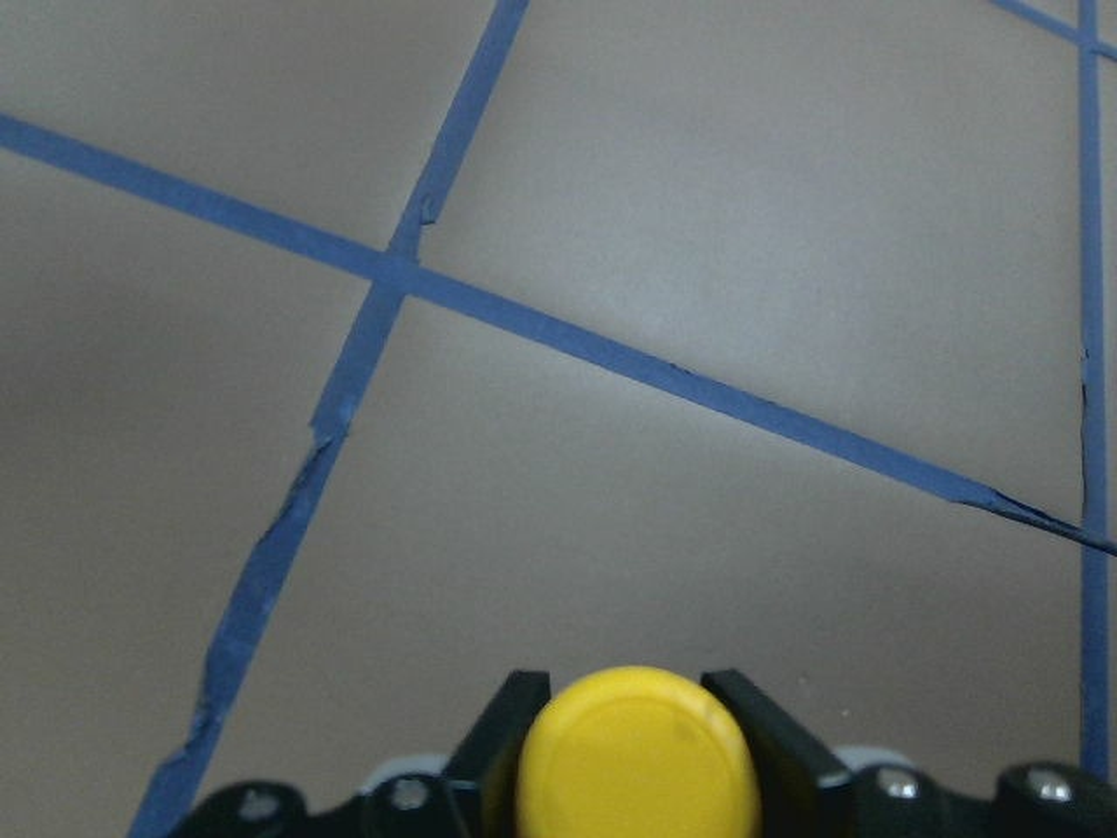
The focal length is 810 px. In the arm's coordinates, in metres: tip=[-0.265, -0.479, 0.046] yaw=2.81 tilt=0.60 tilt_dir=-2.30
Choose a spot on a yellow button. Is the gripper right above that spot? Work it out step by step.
Yellow button: at (637, 755)
Going straight down, the gripper lands at: (563, 729)
Error right in the picture ≈ -0.012 m, ignoring height (the point only appears right of the landing spot because of the viewpoint)
Error up in the picture ≈ -0.009 m
Picture right, in the arm's axes = (cos(yaw), sin(yaw)) = (cos(2.81), sin(2.81)) = (-0.946, 0.326)
Picture up, in the arm's axes = (-sin(yaw), cos(yaw)) = (-0.326, -0.946)
Move = error right * picture right + error up * picture up = -0.012 * (-0.946, 0.326) + (-0.009) * (-0.326, -0.946) = (0.014, 0.005) m
Target = tip + move = (-0.265, -0.479) + (0.014, 0.005) = (-0.251, -0.474) m
Length of the move = sqrt(0.014^2 + 0.005^2) = 0.015 m
Lined up (within 0.02 m)? 0.015 < 0.02, so yes
